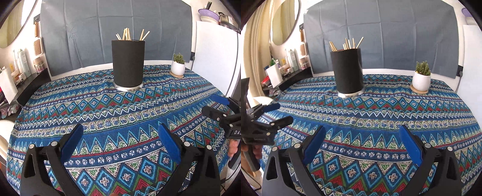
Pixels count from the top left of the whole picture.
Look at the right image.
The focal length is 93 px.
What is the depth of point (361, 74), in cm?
31.8
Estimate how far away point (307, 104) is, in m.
0.316
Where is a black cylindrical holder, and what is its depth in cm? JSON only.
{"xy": [348, 70], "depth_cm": 28.3}
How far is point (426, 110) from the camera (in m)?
0.232
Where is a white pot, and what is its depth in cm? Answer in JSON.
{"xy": [421, 78], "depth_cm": 27.8}
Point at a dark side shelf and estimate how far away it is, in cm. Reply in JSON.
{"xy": [290, 75], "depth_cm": 56.0}
